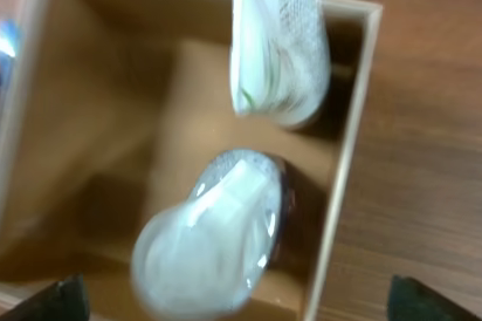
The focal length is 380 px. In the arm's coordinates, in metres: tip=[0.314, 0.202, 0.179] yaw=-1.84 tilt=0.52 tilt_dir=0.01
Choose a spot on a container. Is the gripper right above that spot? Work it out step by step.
Container: at (117, 121)
Spot straight below the gripper: (275, 241)
Offset right in the picture ~ -0.140 m
Offset up in the picture ~ 0.075 m
Picture right, in the arm's axes = (cos(yaw), sin(yaw)) = (cos(-1.84), sin(-1.84)) = (-0.266, -0.964)
Picture up, in the arm's axes = (-sin(yaw), cos(yaw)) = (0.964, -0.266)
Move = offset right * picture right + offset up * picture up = -0.140 * (-0.266, -0.964) + 0.075 * (0.964, -0.266) = (0.110, 0.115) m
Target = tip + move = (0.314, 0.202) + (0.110, 0.115) = (0.424, 0.317) m
Distance to move = sqrt(0.110**2 + 0.115**2) = 0.159 m
Lined up (within 0.02 m)? 0.159 >= 0.02, so no
